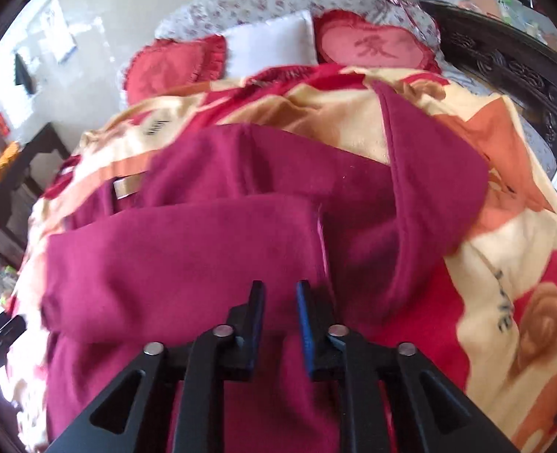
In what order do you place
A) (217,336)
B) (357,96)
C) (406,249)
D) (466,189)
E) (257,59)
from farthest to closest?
(257,59) > (357,96) > (466,189) > (406,249) > (217,336)

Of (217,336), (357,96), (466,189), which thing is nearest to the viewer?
(217,336)

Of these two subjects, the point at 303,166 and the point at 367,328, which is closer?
the point at 367,328

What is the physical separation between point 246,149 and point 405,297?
141 mm

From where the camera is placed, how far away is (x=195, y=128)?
0.261 meters

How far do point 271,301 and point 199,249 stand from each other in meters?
0.060

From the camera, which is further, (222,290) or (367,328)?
(222,290)

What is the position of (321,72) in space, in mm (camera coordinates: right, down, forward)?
(72, -264, 320)

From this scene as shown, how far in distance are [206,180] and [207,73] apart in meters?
0.554

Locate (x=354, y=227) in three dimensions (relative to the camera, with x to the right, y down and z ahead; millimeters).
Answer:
(49, 0, 141)

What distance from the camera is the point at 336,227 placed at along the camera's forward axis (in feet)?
0.454

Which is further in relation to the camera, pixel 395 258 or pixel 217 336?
pixel 395 258

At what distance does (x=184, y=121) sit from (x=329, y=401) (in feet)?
1.266

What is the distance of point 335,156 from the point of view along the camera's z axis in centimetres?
16.2

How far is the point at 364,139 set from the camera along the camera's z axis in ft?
0.614

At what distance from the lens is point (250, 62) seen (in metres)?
0.510

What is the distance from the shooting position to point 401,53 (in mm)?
452

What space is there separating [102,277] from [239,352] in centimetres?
16.0

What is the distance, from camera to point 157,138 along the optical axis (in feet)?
0.919

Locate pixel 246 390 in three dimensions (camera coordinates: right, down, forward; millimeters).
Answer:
(-19, 95, 105)

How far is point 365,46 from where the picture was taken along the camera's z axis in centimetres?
48.7

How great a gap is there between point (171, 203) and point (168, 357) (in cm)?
12.8

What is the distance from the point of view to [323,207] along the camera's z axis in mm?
141
